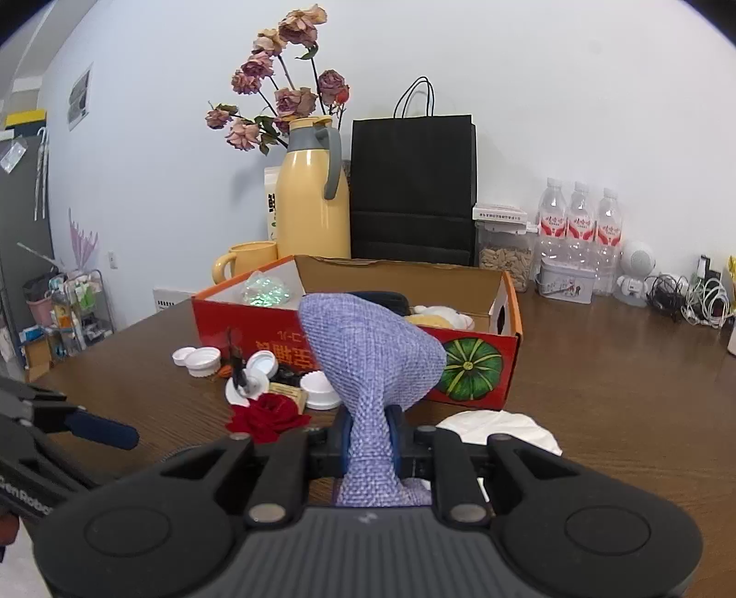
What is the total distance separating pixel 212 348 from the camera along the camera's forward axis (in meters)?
0.35

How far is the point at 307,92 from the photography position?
20.89 inches

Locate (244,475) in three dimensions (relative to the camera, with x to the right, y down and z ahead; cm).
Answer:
(-3.1, 3.6, 7.6)

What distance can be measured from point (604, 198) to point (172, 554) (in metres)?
0.79

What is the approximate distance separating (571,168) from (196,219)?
110.0cm

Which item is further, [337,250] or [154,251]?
[154,251]

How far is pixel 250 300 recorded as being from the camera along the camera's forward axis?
0.39 meters

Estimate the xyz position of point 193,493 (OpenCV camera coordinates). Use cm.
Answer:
(-3.5, 3.2, 5.7)

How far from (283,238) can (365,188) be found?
7.95 inches

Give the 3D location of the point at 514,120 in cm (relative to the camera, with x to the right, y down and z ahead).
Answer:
(30.9, -44.8, 57.4)

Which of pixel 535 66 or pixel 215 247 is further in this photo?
pixel 215 247

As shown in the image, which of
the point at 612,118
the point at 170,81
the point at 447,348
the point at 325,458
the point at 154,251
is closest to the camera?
the point at 325,458

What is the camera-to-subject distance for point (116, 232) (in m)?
1.23

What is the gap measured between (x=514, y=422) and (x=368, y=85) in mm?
781

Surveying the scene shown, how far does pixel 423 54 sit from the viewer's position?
57.9 centimetres

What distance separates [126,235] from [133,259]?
0.388 feet

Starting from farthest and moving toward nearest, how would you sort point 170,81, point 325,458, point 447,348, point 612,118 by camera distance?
point 170,81 → point 612,118 → point 447,348 → point 325,458

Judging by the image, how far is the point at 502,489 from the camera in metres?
0.07

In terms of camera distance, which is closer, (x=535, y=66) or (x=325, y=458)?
(x=325, y=458)

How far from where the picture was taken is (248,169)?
2.844 ft

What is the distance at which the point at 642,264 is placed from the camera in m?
0.52

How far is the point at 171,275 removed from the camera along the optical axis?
1.16 meters

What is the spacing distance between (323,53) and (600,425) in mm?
945
